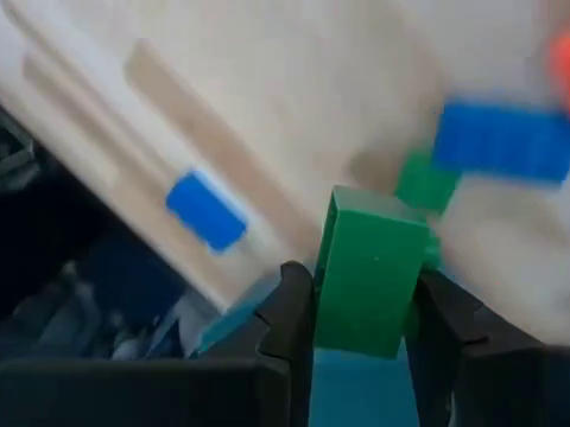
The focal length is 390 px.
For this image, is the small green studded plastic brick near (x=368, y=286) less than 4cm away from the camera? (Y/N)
N.
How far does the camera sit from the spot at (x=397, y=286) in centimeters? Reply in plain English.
Its depth is about 8.1cm.
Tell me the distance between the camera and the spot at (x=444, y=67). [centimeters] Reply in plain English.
Roughly 19.1cm.
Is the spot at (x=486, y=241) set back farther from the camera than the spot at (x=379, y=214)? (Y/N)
Y.
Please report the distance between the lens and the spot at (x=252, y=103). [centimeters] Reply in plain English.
25.5cm from the camera.
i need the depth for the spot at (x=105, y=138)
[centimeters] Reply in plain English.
Roughly 34.1cm from the viewpoint.
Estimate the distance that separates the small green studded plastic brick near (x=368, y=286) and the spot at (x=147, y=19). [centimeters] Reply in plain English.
~24.8cm
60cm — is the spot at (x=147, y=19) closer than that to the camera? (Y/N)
Y.
